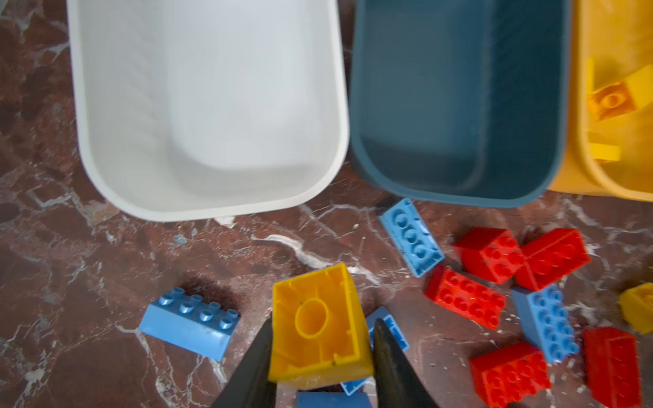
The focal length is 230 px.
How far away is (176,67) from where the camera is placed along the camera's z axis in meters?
0.203

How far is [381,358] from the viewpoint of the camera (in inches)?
2.75

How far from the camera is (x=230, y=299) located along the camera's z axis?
0.203 meters

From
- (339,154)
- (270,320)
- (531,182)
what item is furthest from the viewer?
(531,182)

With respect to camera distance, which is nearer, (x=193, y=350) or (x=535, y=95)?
(x=193, y=350)

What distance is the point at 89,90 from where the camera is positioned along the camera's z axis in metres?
0.138

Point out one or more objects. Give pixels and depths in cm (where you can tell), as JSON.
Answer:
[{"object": "white tub", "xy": [205, 211], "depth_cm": 14.1}, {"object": "table", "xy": [53, 282]}, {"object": "teal tub", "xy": [459, 200], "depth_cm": 15.9}, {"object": "yellow brick", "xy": [315, 303]}]

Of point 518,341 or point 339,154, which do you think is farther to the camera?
point 518,341

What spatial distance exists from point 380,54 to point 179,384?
0.334 m

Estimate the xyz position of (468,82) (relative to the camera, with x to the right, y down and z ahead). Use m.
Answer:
(0.145, -0.114, 0.231)

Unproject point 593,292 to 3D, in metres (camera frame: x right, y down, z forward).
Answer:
(0.289, 0.089, 0.244)

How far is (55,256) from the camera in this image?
0.189 meters

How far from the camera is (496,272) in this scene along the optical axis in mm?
192

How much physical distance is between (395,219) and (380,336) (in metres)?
0.148

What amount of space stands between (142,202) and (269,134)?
109mm

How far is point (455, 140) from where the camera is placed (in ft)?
0.746

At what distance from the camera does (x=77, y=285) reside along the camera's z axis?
0.190 m

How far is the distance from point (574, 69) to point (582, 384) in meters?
0.292
